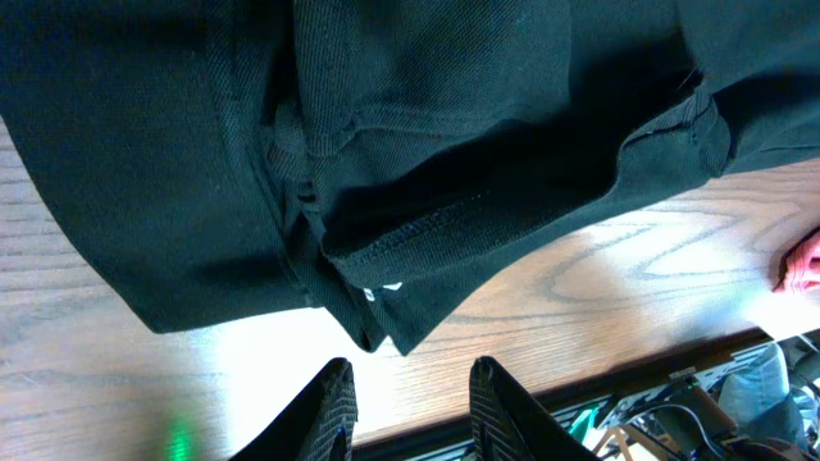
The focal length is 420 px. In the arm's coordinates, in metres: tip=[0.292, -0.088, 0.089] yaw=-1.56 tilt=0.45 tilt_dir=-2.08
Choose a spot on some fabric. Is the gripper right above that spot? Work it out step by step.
Fabric: pixel (309, 153)
Going straight down, the gripper lands at: (331, 203)
Error right in the picture ≈ -0.006 m
Error up in the picture ≈ 0.021 m
Picture right, in the arm's axes = (cos(yaw), sin(yaw)) = (cos(-1.56), sin(-1.56)) = (0.011, -1.000)
Picture up, in the arm's axes = (-sin(yaw), cos(yaw)) = (1.000, 0.011)
Move = error right × picture right + error up × picture up = -0.006 × (0.011, -1.000) + 0.021 × (1.000, 0.011) = (0.021, 0.006) m
Target = tip + move = (0.292, -0.088) + (0.021, 0.006) = (0.313, -0.082) m
Length of the move = √(0.021² + 0.006²) = 0.022 m
Lined up (within 0.02 m)? 0.022 ≥ 0.02, so no
